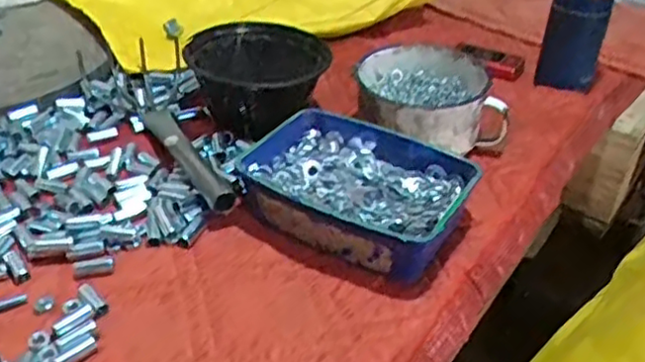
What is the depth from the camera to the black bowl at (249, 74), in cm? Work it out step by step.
Edges: (182, 55), (333, 56)
True size across the view ≈ 17.5 cm
Size in pixels = √((333 - 182)² + (56 - 55)²) = 151 px
Focal length ≈ 680 px
Distance from the camera = focal length × true size / size in pixels = 680 × 17.5 / 151 = 78.8 cm
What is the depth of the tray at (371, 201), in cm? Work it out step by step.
Edges: (249, 149), (453, 231)
True size across the view ≈ 21.4 cm
Size in pixels = √((453 - 249)² + (231 - 149)²) = 220 px
Distance from the camera = focal length × true size / size in pixels = 680 × 21.4 / 220 = 66.1 cm
